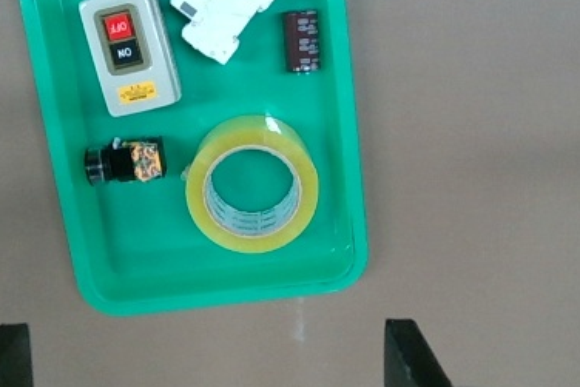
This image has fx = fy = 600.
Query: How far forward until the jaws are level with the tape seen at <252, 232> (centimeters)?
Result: 34.4 cm
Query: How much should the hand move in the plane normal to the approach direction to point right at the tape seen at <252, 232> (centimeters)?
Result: 1.3 cm to the right, 7.6 cm down
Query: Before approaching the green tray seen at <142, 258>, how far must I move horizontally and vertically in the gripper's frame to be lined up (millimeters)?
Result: 90 mm to the left, 115 mm down
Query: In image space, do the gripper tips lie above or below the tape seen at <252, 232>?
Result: below
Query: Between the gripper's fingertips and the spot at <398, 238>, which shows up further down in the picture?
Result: the gripper's fingertips
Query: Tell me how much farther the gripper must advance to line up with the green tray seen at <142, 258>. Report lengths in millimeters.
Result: 391 mm
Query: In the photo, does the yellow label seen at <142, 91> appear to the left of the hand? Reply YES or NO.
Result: YES
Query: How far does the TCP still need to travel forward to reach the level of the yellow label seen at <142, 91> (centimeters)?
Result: 31.9 cm
